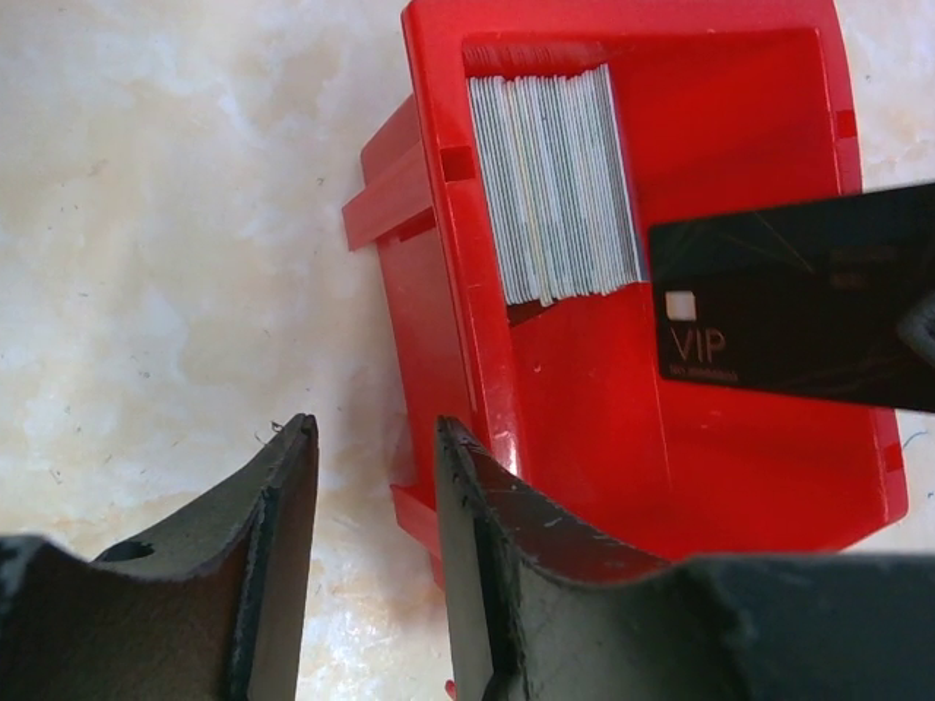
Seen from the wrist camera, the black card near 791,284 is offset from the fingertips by 11 centimetres to the right.
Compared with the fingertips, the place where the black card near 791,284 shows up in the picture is higher.
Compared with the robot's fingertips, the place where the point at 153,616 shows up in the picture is lower.
